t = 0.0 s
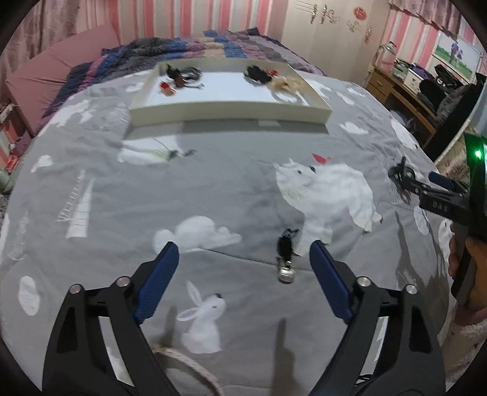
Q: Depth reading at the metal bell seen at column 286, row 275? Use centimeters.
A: About 15.6 cm from the camera.
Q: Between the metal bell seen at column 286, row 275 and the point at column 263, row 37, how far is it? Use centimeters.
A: Close to 266.7 cm.
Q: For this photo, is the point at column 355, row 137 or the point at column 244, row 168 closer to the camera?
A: I'd say the point at column 244, row 168.
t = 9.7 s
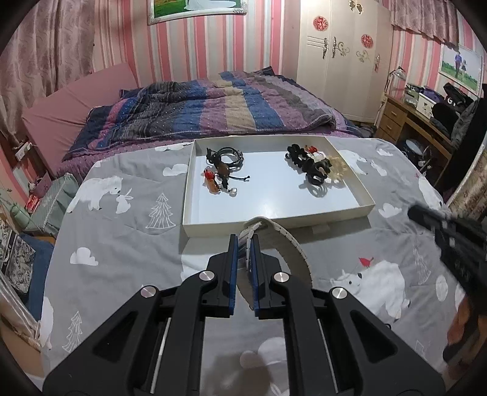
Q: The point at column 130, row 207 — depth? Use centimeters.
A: The depth is 31.2 cm.
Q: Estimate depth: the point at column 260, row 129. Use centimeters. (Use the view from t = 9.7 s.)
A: Around 103.3 cm.
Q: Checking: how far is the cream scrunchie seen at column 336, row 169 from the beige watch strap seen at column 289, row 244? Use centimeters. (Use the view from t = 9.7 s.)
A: 31.3 cm
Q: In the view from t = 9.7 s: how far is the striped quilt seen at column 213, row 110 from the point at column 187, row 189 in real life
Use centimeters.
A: Around 105.4 cm.
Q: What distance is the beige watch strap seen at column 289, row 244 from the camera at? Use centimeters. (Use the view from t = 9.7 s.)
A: Maybe 13.3 cm.
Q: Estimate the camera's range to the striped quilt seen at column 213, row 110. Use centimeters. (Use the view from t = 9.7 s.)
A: Somewhere near 119.1 cm.
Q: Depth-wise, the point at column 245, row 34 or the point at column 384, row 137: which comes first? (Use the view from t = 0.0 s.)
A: the point at column 384, row 137
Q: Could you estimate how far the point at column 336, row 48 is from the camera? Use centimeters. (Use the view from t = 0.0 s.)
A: Somewhere near 175.6 cm.
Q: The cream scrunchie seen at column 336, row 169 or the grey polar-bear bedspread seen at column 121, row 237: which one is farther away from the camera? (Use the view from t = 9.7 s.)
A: The cream scrunchie lies farther out.
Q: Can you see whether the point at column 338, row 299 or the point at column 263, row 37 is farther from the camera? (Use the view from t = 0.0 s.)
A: Looks like the point at column 263, row 37.
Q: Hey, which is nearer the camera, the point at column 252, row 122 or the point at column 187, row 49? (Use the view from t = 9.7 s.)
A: The point at column 252, row 122 is nearer.
